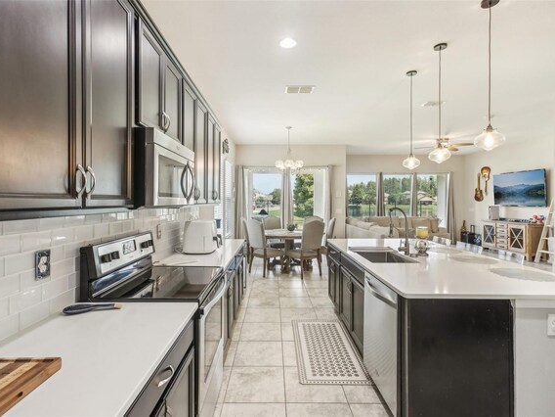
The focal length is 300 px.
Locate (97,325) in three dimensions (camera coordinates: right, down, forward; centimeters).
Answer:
(-69, 45, 115)

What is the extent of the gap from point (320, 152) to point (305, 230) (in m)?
2.99

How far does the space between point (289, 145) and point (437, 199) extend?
5.09 meters

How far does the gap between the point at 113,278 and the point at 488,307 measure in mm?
1961

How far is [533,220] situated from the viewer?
22.9ft

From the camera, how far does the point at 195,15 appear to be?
2244mm

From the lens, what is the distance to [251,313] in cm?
357

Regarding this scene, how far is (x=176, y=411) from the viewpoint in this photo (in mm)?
1127

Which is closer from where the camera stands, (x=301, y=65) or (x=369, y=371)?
(x=369, y=371)

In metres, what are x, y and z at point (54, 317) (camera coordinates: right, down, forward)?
(-0.91, 0.44, 1.22)

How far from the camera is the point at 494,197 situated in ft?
26.2

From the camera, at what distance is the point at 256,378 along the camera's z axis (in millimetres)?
2288

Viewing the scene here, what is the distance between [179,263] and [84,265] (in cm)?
94

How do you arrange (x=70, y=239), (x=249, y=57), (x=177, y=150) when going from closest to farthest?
(x=70, y=239) → (x=177, y=150) → (x=249, y=57)

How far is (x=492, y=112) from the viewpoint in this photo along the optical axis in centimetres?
480

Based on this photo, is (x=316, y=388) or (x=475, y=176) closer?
(x=316, y=388)

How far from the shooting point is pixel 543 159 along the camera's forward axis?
6.81 m

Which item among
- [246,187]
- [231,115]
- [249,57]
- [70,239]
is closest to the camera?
[70,239]

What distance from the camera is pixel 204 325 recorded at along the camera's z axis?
1.48m

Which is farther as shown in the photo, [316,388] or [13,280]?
[316,388]

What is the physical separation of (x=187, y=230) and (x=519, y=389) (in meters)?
2.47

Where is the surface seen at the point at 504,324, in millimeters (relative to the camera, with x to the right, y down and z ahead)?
(1188, 605, 1587)

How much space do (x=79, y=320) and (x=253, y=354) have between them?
1.76 metres
